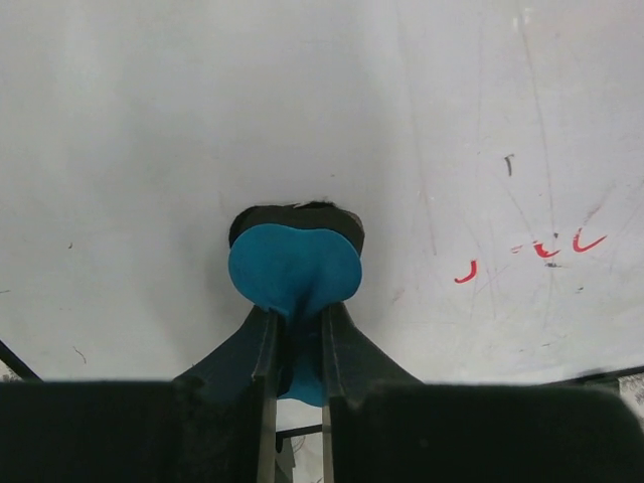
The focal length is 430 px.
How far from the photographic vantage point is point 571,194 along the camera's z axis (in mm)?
134

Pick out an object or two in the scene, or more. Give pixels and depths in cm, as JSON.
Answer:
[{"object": "whiteboard", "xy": [133, 131], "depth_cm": 11.5}, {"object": "blue eraser", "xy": [294, 265], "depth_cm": 11.0}]

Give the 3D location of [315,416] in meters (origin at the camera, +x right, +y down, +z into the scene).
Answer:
(-0.003, 0.083, 0.204)

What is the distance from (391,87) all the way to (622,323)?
14.3cm

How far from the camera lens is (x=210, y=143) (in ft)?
0.388

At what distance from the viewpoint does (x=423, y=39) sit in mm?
103

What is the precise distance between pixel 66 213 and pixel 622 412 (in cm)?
14.3

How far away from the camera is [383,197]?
13.2 centimetres

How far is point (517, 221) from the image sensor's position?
140 millimetres

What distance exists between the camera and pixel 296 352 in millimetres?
117

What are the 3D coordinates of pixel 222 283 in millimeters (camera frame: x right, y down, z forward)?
(-35, 15, 150)

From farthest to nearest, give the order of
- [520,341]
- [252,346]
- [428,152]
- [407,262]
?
[520,341]
[407,262]
[428,152]
[252,346]

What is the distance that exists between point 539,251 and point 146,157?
129 mm

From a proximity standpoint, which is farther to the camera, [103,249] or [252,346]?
[103,249]

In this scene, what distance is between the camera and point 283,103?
0.367 ft

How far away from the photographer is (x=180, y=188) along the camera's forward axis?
12.7 cm

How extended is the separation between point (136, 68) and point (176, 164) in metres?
0.027

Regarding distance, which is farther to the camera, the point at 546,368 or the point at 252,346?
the point at 546,368
